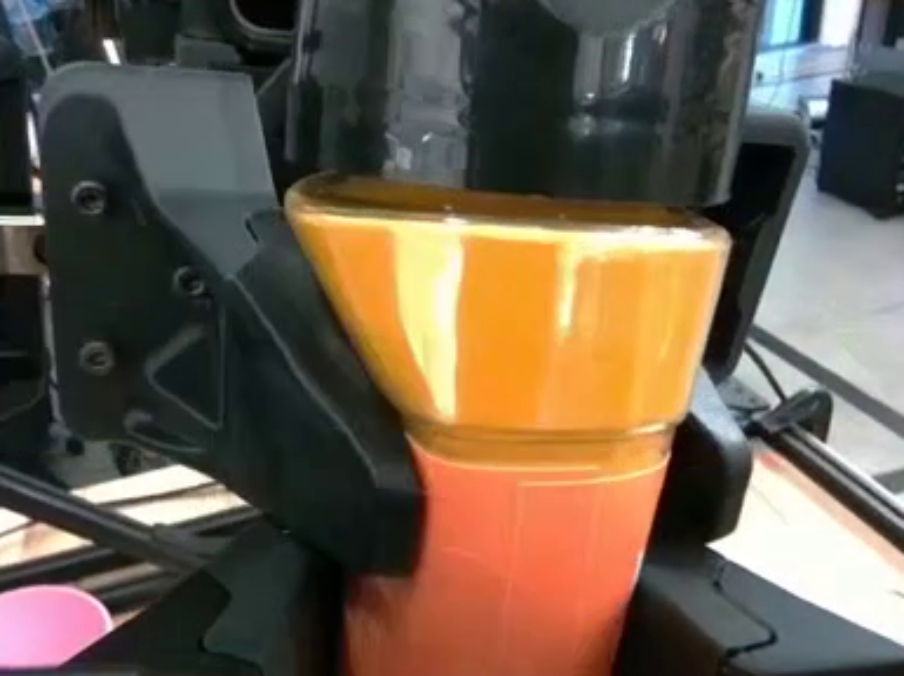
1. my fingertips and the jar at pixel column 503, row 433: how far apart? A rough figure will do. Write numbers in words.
Forty-six millimetres
